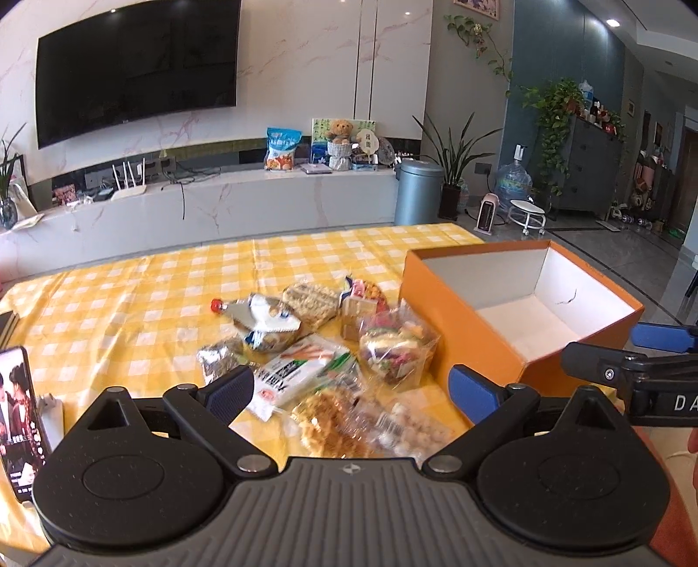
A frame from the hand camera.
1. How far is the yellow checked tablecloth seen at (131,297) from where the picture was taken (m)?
About 0.45 metres
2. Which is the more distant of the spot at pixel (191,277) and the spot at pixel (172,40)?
The spot at pixel (172,40)
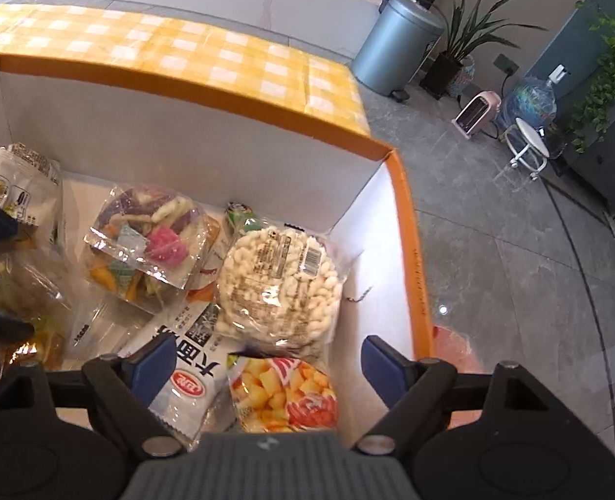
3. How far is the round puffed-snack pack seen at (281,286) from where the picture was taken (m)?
About 0.23 metres
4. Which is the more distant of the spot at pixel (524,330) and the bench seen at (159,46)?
The spot at pixel (524,330)
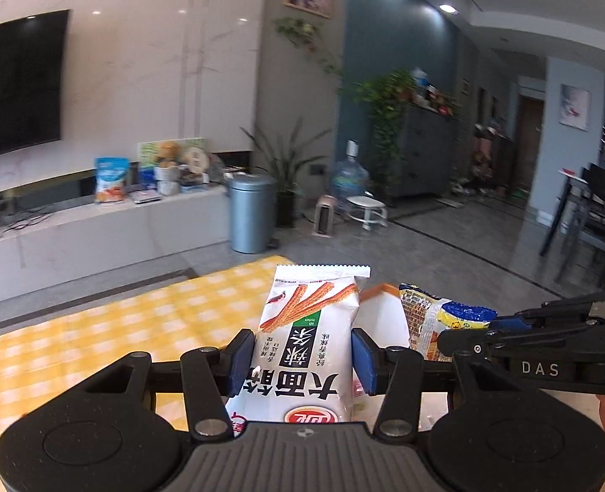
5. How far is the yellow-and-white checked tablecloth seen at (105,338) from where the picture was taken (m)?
About 0.41 metres
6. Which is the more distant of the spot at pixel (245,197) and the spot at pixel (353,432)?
The spot at pixel (245,197)
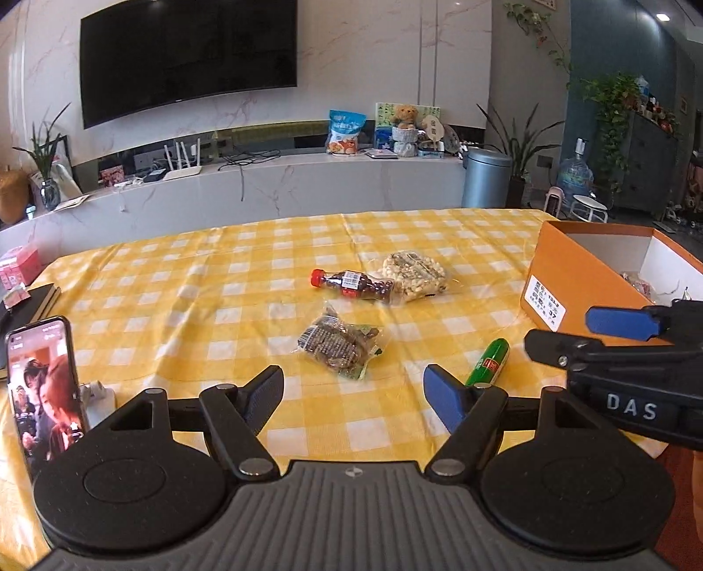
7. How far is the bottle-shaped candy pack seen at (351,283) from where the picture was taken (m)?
About 0.36 metres
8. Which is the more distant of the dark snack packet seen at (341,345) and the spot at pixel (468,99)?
The spot at pixel (468,99)
